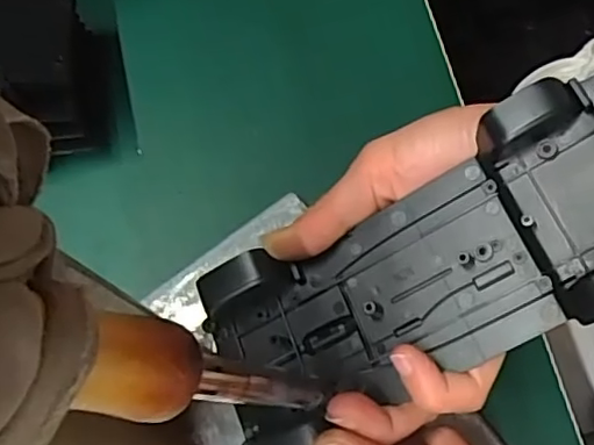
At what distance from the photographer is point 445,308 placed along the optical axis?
23.9 cm

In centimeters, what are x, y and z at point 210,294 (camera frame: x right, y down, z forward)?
(-3.3, 2.8, 26.8)

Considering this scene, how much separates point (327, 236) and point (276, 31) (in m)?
0.33

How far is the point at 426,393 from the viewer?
0.22 meters

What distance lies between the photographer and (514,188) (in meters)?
0.23

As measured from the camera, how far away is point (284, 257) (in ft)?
0.86

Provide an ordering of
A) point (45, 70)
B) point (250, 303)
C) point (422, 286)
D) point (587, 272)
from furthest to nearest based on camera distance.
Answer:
1. point (45, 70)
2. point (250, 303)
3. point (422, 286)
4. point (587, 272)

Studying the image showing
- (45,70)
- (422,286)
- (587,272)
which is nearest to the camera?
(587,272)

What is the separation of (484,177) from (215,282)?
11.1 centimetres

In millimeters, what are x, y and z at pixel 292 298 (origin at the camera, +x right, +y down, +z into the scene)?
(-1, 30, 268)

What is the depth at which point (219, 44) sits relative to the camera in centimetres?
54.9

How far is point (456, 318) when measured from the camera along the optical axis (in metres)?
0.24

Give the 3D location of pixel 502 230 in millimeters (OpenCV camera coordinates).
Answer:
(73, 3, 235)

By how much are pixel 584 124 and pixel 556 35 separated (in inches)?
41.21

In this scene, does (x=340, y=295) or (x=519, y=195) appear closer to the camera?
(x=519, y=195)

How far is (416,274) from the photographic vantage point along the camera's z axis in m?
0.25

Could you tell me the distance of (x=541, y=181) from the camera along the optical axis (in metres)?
0.23

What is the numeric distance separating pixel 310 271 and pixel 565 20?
107.7 centimetres

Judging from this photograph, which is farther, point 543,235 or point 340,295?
point 340,295

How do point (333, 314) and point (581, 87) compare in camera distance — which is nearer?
point (581, 87)

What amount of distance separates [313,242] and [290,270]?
15 millimetres

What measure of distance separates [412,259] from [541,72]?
98 millimetres

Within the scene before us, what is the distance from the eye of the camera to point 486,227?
23.9 cm
